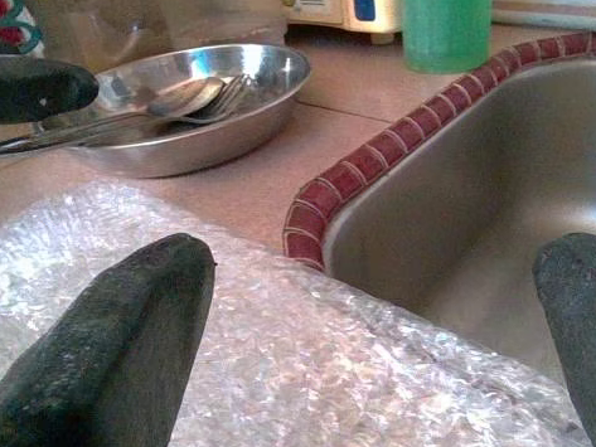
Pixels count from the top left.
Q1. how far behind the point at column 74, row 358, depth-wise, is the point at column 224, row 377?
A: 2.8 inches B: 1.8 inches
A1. A

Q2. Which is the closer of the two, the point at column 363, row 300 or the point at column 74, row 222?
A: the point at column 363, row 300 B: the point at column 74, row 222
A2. A

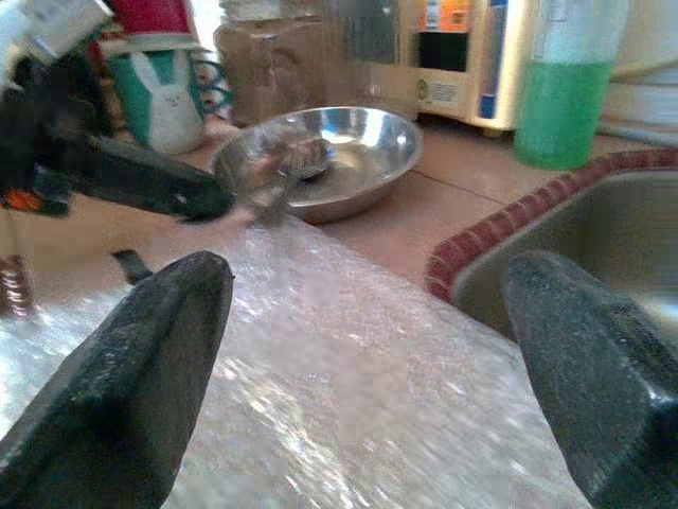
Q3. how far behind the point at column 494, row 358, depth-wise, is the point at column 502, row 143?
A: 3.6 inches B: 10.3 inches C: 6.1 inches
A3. B

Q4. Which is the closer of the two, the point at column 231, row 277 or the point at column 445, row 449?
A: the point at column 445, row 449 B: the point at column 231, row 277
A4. B

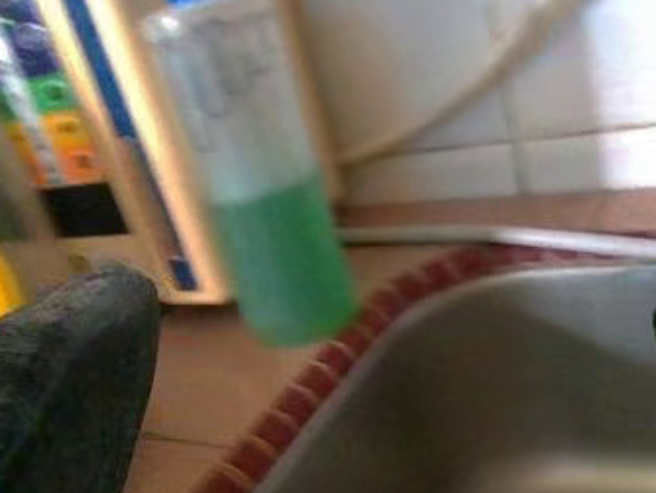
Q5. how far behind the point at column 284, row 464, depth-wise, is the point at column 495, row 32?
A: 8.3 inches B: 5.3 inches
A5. B

